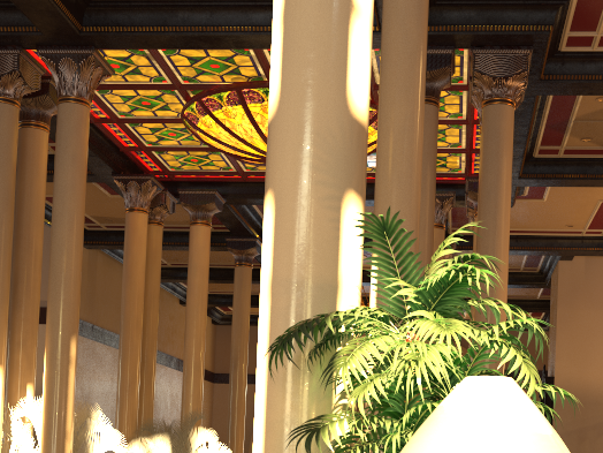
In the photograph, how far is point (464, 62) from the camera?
12413 mm

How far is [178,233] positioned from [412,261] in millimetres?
18945

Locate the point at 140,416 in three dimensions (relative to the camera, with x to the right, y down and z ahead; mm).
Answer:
(-2654, 3149, 16735)

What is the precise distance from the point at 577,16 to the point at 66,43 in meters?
5.54

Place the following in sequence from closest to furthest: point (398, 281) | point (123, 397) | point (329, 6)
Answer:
point (398, 281) < point (329, 6) < point (123, 397)

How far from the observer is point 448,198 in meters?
16.7

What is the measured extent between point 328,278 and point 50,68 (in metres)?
9.35

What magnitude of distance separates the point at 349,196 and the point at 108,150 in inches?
516

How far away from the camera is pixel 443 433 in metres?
1.98

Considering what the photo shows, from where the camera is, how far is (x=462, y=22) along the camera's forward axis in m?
11.0

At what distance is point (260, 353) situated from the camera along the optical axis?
134 inches

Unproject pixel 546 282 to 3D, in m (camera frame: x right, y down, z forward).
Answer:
(5.91, 1.31, 24.03)

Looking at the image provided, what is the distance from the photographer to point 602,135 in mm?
14608

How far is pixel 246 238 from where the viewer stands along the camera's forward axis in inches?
811

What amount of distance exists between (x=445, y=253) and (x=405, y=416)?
0.64 meters

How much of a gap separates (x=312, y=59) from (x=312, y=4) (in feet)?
0.61

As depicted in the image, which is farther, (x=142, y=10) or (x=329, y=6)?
(x=142, y=10)

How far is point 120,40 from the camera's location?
11719 mm

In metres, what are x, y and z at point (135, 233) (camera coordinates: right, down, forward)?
(-2.64, 0.15, 16.60)

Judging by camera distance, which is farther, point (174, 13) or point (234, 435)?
point (234, 435)

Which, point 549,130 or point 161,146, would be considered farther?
point 161,146

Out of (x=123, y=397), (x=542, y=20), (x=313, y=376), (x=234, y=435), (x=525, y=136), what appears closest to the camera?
(x=313, y=376)

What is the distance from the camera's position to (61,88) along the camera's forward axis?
12017 mm
